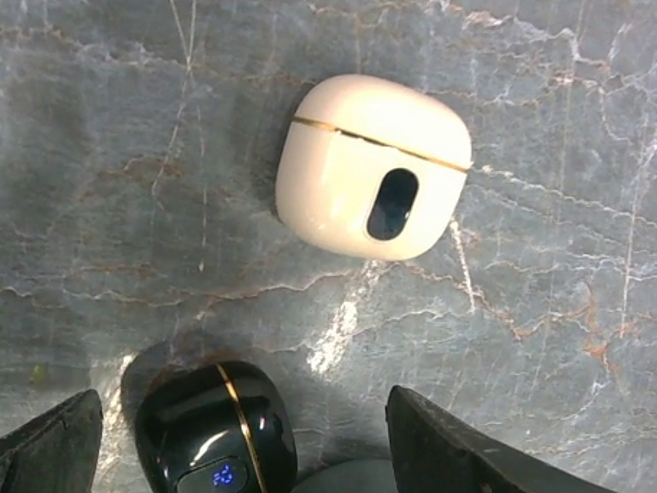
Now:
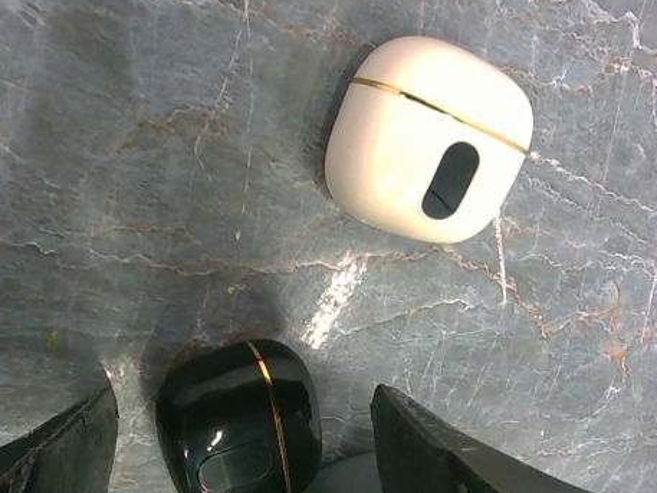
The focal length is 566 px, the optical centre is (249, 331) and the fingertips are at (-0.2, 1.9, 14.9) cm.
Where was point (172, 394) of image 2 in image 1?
[150, 415]
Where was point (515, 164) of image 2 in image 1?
[457, 183]
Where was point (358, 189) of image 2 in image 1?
[308, 217]
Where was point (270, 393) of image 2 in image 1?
[239, 411]
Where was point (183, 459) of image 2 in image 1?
[162, 476]
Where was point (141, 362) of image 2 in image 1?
[120, 389]
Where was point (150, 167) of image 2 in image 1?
[112, 212]
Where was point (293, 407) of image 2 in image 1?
[263, 423]
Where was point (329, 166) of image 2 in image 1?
[279, 197]
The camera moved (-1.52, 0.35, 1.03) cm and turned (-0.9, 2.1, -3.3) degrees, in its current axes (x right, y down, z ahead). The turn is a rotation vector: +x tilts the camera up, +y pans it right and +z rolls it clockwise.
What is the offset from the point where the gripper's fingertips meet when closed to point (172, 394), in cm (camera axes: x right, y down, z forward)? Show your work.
Same point in image 1: (150, 415)
Lens distortion: small
With the camera's turn undone = (150, 415) rotated by (0.9, -2.1, 3.3) degrees = (124, 400)
Shift in x = 124 - 172 = -48 px
Pixels from centre = 124 - 249 = -125 px
Depth = (focal length * move right - pixels from centre * move ahead) / shift = (566 * (-1.52) - (-125) * 1.03) / (-48) = (-860.32 - (-128.75)) / (-48) = -731.57 / (-48) = 15.2 cm
Right of the camera = (x - centre x) * depth / focal length = (172 - 249) * 15.2 / 566 = -2.1 cm
Down from the camera = (y - centre y) * depth / focal length = (394 - 331) * 15.2 / 566 = 1.7 cm
Offset = (right, down, depth) - fingertips = (-2.1, 1.7, 15.2) - (-0.2, 1.9, 14.9) = (-1.9, -0.2, 0.3) cm
Between the fingers? yes
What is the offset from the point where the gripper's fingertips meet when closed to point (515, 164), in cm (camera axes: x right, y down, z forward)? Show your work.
Same point in image 1: (457, 183)
Lens distortion: small
With the camera's turn undone = (457, 183) rotated by (0.9, -2.1, 3.3) degrees = (443, 187)
Shift in x = 443 - 515 = -72 px
Pixels from centre = 443 - 249 = 194 px
Depth = (focal length * move right - pixels from centre * move ahead) / shift = (566 * (-1.52) - 194 * 1.03) / (-72) = (-860.32 - 199.82) / (-72) = -1060.14 / (-72) = 14.7 cm
Right of the camera = (x - centre x) * depth / focal length = (515 - 249) * 14.7 / 566 = 6.9 cm
Down from the camera = (y - centre y) * depth / focal length = (164 - 331) * 14.7 / 566 = -4.3 cm
Offset = (right, down, depth) - fingertips = (6.9, -4.3, 14.7) - (-0.2, 1.9, 14.9) = (7.1, -6.2, -0.2) cm
Between the fingers? no
